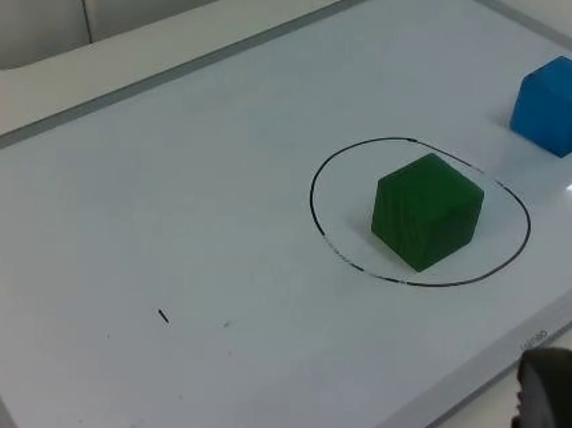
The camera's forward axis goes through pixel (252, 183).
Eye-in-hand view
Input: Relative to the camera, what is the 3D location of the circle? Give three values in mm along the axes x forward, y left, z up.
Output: (601, -69, 3)
